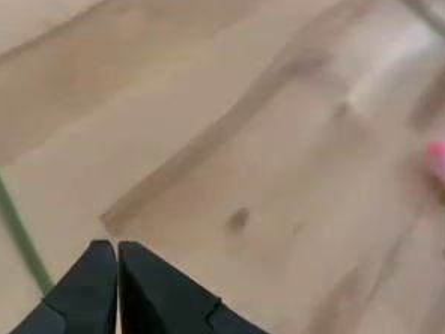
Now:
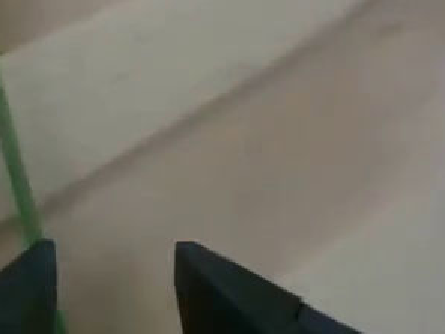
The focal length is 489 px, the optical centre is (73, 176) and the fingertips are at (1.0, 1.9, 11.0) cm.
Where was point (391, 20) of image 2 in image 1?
[126, 4]
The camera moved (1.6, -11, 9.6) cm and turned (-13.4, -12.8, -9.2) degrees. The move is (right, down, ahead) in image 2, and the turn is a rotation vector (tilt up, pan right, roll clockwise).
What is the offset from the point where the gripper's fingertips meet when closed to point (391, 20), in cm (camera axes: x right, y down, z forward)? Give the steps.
Same point in image 1: (126, 4)
Lens distortion: small
Without the rotation = (126, 4) rotated by (13.4, 12.8, 9.2) degrees = (299, -132)
Disparity in y = -132 − 20 = -152 px
Pixels from centre = -132 − 176 = -308 px
Depth = (focal length × move down − pixels from centre × move ahead) ÷ disparity = (489 × (-11) − (-308) × 9.6) ÷ (-152) = (-5379 − (-2956.8)) ÷ (-152) = -2422.2 ÷ (-152) = 15.9 cm
Right of the camera ≈ 10.5 cm
Down from the camera ≈ -5.1 cm
From the fingertips = (right, down, depth) − fingertips = (10.5, -5.1, 15.9) − (1.0, 1.9, 11.0) = (9.5, -7.0, 4.9) cm
Between the fingers? no
